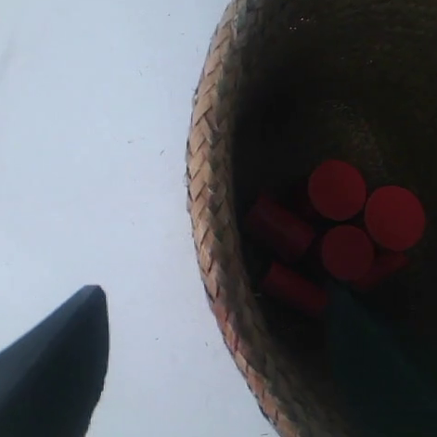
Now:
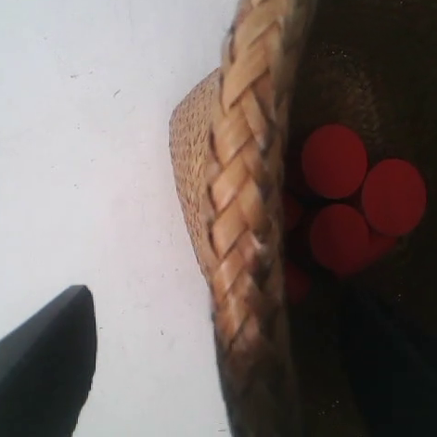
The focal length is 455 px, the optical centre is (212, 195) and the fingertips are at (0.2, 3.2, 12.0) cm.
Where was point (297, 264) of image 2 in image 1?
[314, 282]
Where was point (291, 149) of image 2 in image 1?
[300, 182]
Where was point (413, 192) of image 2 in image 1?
[410, 211]
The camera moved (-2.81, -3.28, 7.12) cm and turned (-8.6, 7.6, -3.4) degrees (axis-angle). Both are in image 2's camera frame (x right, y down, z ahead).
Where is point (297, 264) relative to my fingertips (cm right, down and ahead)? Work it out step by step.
Same point in image 1: (314, 282)
Lens distortion: small
Corrected for the turn = (314, 282) rotated by (8.6, -7.6, 3.4) degrees = (248, 216)
Parallax in x = 248 - 297 = -49 px
Pixels from centre = 248 - 212 = 36 px
Depth = (focal length × move right - pixels from centre × move ahead) / parallax = (455 × (-2.81) - 36 × 7.12) / (-49) = (-1278.55 - 256.32) / (-49) = -1534.87 / (-49) = 31.3 cm
Right of the camera = (x - centre x) × depth / focal length = (297 - 212) × 31.3 / 455 = 5.8 cm
Down from the camera = (y - centre y) × depth / focal length = (264 - 195) × 31.3 / 455 = 4.7 cm
From the fingertips = (right, down, depth) - fingertips = (5.8, 4.7, 31.3) - (0.2, 3.2, 12.0) = (5.6, 1.5, 19.3) cm
Between the fingers? no
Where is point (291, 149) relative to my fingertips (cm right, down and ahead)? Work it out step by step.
Same point in image 1: (300, 182)
Lens distortion: small
Corrected for the turn = (300, 182) rotated by (8.6, -7.6, 3.4) degrees = (242, 117)
Parallax in x = 242 - 291 = -49 px
Pixels from centre = 242 - 212 = 30 px
Depth = (focal length × move right - pixels from centre × move ahead) / parallax = (455 × (-2.81) - 30 × 7.12) / (-49) = (-1278.55 - 213.6) / (-49) = -1492.15 / (-49) = 30.5 cm
Right of the camera = (x - centre x) × depth / focal length = (291 - 212) × 30.5 / 455 = 5.3 cm
Down from the camera = (y - centre y) × depth / focal length = (149 - 195) × 30.5 / 455 = -3.1 cm
From the fingertips = (right, down, depth) - fingertips = (5.3, -3.1, 30.5) - (0.2, 3.2, 12.0) = (5.1, -6.3, 18.5) cm
Between the fingers? no
